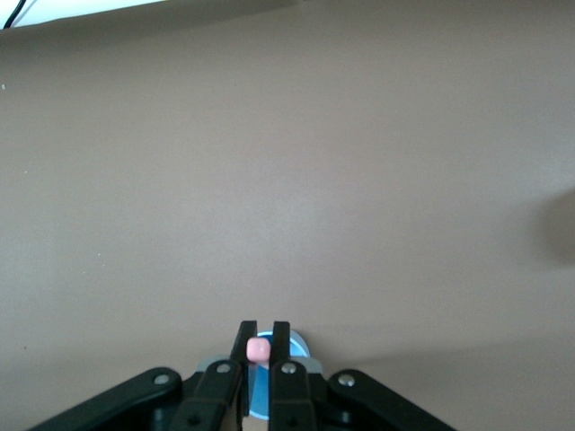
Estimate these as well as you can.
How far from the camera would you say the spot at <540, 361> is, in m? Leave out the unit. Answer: 0.394
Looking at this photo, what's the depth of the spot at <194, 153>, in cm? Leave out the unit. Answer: 48.0
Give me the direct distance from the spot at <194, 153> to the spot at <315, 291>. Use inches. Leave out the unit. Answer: 9.7
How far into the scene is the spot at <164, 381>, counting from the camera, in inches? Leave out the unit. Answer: 4.3
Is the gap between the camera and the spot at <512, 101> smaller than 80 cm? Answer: yep
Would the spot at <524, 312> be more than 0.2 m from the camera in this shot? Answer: yep
